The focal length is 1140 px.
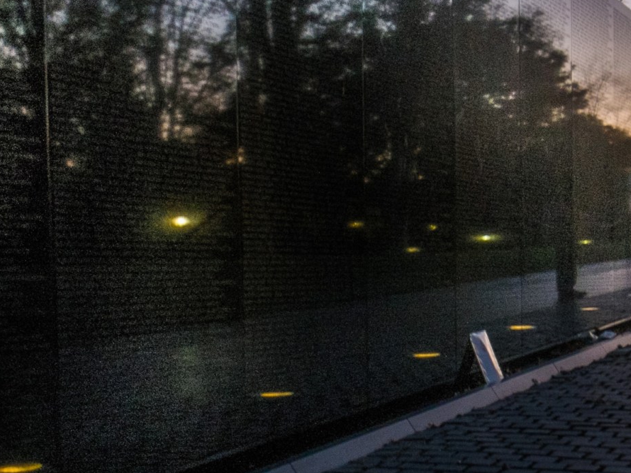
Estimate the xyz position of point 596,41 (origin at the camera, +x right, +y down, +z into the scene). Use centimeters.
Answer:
(248, -172, 990)

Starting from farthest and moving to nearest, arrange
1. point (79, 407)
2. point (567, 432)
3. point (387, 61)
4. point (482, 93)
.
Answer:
1. point (482, 93)
2. point (387, 61)
3. point (567, 432)
4. point (79, 407)

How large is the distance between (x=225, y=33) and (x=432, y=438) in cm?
202

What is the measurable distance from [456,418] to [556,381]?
1.38m

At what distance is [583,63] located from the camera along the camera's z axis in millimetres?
9453

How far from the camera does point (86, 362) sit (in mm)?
4110

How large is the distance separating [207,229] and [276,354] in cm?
80

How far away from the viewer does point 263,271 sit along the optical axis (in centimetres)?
520

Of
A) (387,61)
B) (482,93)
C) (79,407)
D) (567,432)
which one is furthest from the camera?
(482,93)

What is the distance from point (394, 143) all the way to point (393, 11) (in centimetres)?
74

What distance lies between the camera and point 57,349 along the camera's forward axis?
3.98m

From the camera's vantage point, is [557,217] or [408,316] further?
[557,217]

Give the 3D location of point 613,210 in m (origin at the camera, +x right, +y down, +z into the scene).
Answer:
(2.75, -0.24, 10.35)

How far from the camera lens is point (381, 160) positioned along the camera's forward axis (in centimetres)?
627

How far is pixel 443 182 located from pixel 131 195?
3031 mm

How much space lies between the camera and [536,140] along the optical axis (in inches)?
333

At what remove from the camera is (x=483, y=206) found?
757 cm

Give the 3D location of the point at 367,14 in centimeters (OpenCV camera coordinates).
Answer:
(28, -119, 611)

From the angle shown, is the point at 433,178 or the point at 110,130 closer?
the point at 110,130

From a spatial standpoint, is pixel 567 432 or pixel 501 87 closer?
pixel 567 432

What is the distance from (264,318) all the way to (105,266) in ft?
3.75

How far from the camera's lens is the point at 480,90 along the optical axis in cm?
755

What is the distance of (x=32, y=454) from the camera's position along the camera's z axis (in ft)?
12.7
